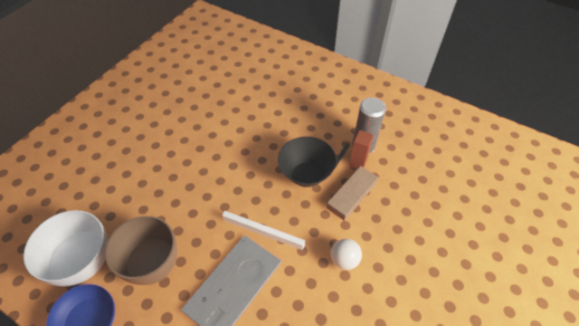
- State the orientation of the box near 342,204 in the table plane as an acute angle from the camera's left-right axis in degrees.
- About 50°
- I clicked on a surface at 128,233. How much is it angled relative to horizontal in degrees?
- About 82°
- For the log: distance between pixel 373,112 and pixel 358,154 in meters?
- About 0.094 metres
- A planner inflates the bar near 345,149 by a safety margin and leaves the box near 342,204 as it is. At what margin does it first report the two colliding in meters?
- About 0.045 metres
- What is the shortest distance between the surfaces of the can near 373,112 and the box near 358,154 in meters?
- About 0.007 metres
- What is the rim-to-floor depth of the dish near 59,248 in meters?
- About 0.057 metres
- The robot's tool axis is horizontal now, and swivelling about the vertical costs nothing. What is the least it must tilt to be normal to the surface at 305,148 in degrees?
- About 27°
